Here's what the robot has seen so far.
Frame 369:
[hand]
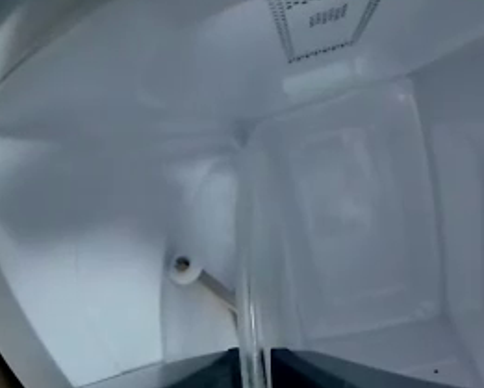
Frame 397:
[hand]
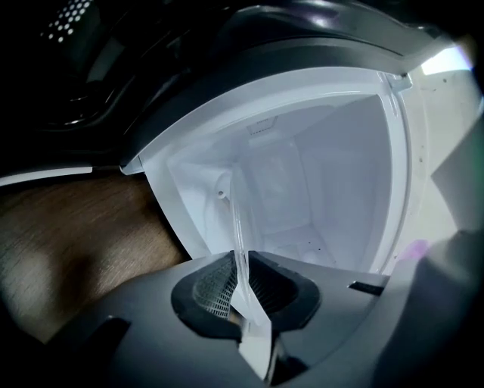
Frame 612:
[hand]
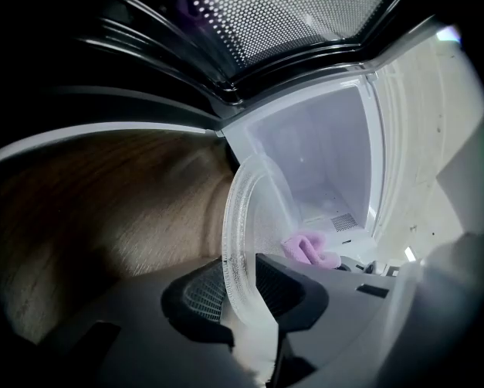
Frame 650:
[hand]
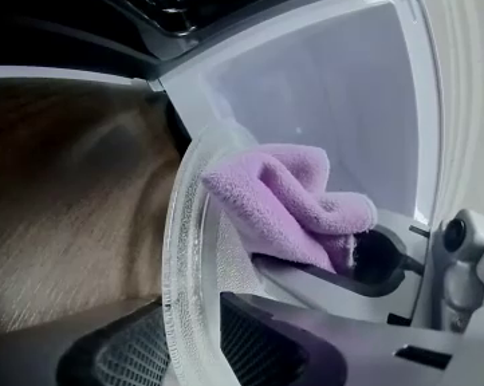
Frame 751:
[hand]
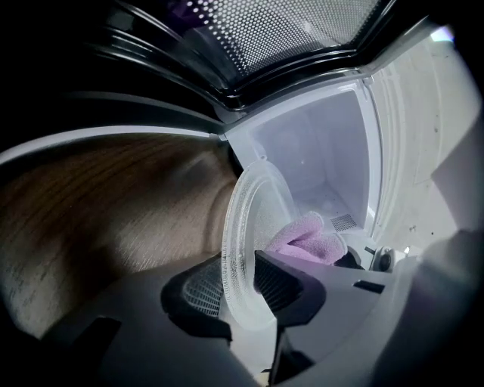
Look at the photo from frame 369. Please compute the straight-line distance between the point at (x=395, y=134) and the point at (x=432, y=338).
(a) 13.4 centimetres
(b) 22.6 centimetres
b
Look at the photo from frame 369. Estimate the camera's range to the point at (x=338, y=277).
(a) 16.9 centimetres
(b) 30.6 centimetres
b
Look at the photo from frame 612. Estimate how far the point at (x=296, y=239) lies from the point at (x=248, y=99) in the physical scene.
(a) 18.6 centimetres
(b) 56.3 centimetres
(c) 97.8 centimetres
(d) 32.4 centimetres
a
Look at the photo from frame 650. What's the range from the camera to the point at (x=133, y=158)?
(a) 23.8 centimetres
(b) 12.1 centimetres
b
